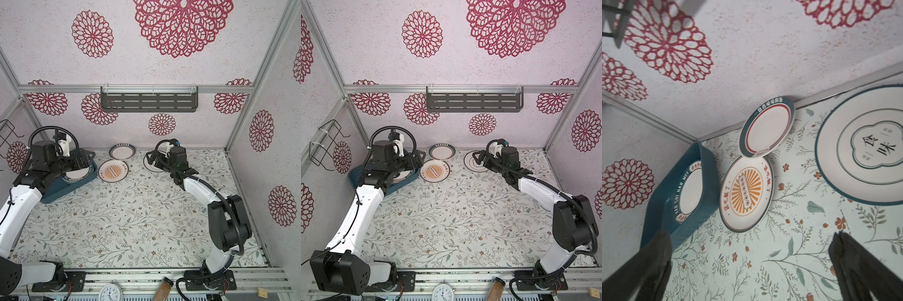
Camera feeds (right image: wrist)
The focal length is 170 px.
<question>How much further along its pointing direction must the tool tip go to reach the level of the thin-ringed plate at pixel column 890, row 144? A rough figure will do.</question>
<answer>0.16 meters</answer>
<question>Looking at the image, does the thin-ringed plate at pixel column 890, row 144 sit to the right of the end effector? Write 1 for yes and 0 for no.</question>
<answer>1</answer>
